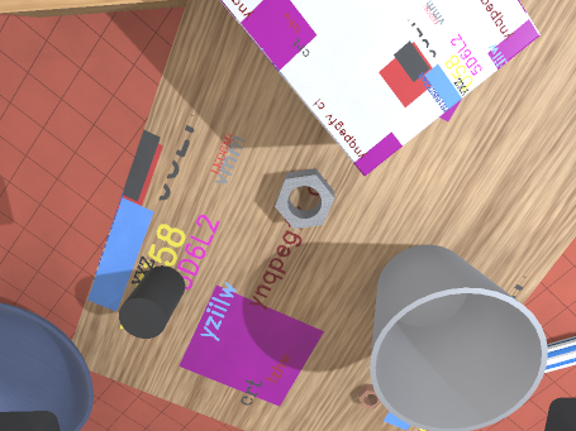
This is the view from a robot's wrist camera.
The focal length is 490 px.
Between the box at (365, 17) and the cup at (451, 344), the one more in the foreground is the box.
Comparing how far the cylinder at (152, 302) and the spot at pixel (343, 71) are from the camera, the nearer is the spot at pixel (343, 71).
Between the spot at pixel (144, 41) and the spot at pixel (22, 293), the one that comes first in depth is the spot at pixel (144, 41).
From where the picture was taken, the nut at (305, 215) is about 31 centimetres away.
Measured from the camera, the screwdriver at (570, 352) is 32 centimetres away.
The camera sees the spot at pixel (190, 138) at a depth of 31 centimetres.
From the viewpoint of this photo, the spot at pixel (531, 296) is 33 centimetres away.
